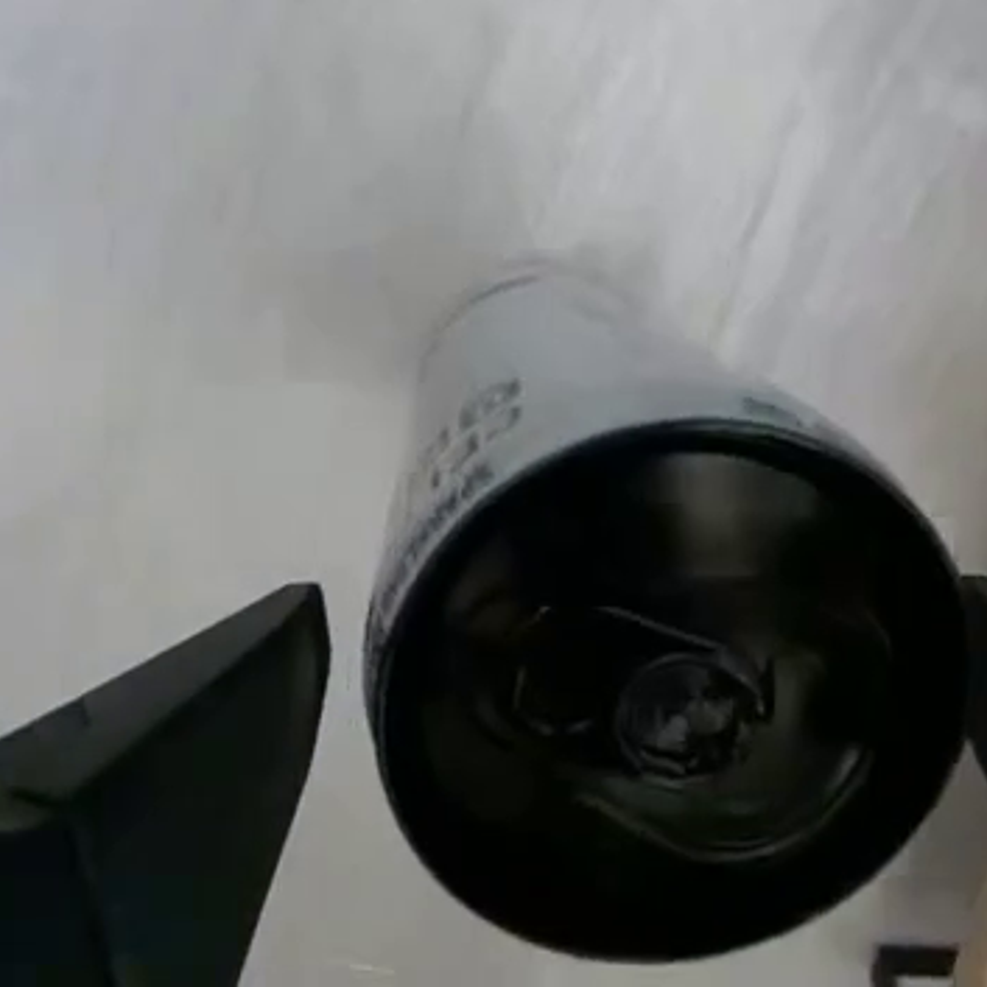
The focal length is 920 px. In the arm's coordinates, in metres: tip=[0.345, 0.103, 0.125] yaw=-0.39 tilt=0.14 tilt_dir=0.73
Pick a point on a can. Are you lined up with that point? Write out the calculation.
Can: at (666, 647)
Where the gripper would land: (632, 637)
Error right in the image ≈ 0.000 m
Error up in the image ≈ 0.008 m
Image right, in the arm's axes = (cos(yaw), sin(yaw)) = (cos(-0.39), sin(-0.39)) = (0.925, -0.380)
Image up, in the arm's axes = (-sin(yaw), cos(yaw)) = (0.380, 0.925)
Move = error right × image right + error up × image up = 0.000 × (0.925, -0.380) + 0.008 × (0.380, 0.925) = (0.003, 0.007) m
New position = tip + move = (0.345, 0.103) + (0.003, 0.007) = (0.348, 0.110) m
Length of the move = √(0.003² + 0.007²) = 0.008 m
Lined up (within 0.02 m)? 0.008 < 0.02, so yes
